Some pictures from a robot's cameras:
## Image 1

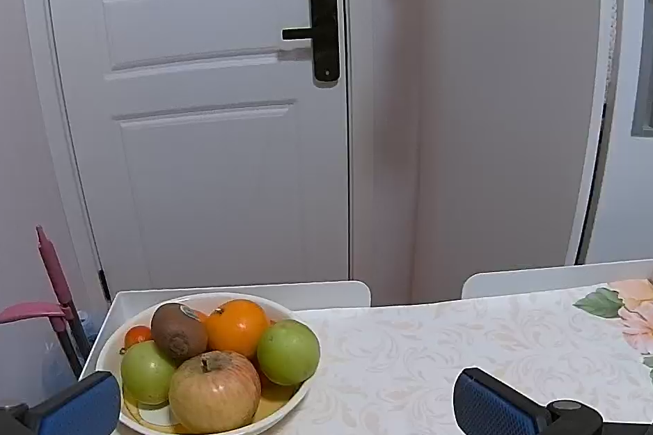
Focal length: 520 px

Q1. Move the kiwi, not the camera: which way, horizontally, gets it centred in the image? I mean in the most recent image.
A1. right

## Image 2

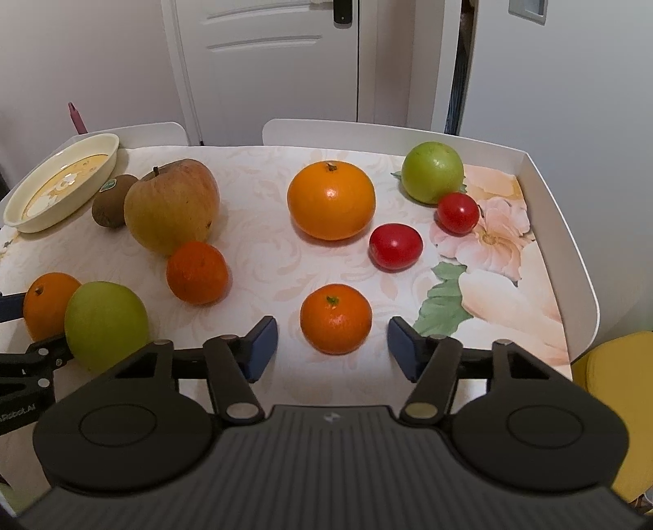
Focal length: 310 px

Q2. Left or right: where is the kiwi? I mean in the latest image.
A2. left

